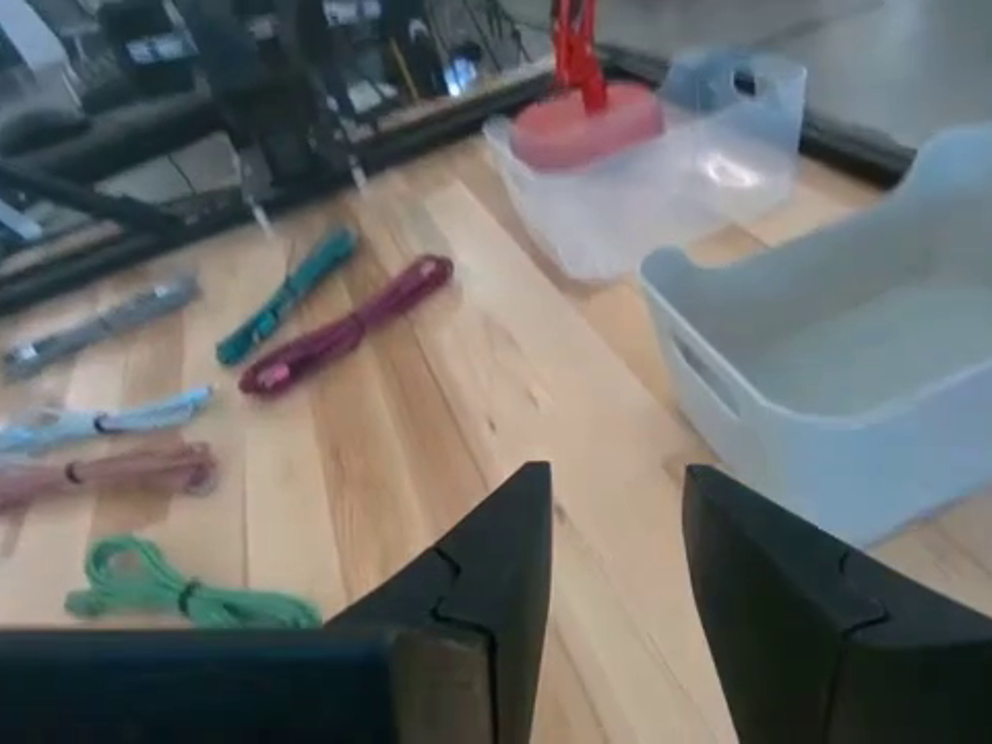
Input: If the white bin at pixel (699, 178) is your reference, is the pale grey plastic bin at pixel (922, 344) up or down in this image?
Output: Down
Input: Would the fingertips overshoot the level of the white bin at pixel (699, 178) were the gripper moved 59 cm forward along its axis? (yes/no)
Output: Yes
Input: If you had to move the pale grey plastic bin at pixel (922, 344) by hand to line it up with the gripper, which sideways direction in the image would you move it?
Output: Left
Input: Using the white bin at pixel (699, 178) as the anchor, say whether the pale grey plastic bin at pixel (922, 344) is right or left of it in the image.
Output: Right
